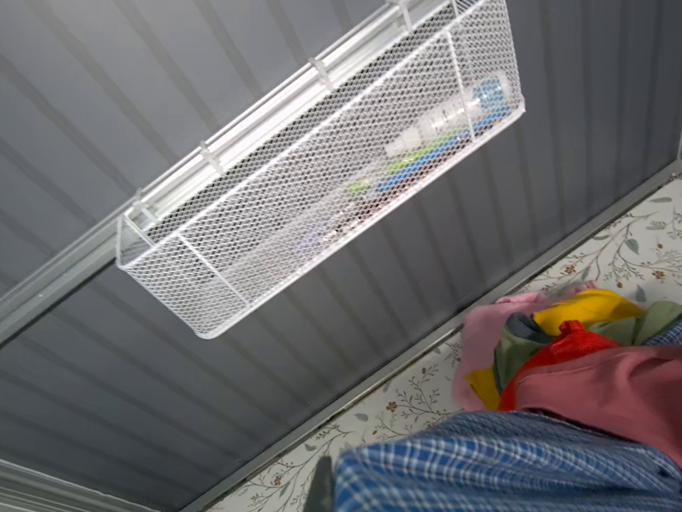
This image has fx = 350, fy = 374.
<question>Camera-to-point at <93, 211> range, in m? Round it.</question>
<answer>~0.38 meters</answer>
<question>How far back is the point at <481, 236> relative to the point at <246, 32>, as seen by the camera, in m? Round it.</question>
<answer>~0.24 meters</answer>
<question>By what amount is the point at <345, 418> deeper than the point at <297, 210>, in m? Round it.</question>
<answer>~0.27 meters</answer>
<question>The point at <345, 418> from the point at <246, 32>, distance, in m? Round it.</question>
<answer>~0.55 meters</answer>
<question>distance camera the point at <191, 417>
I need it in m. Round it.</question>
<answer>~0.57 meters</answer>
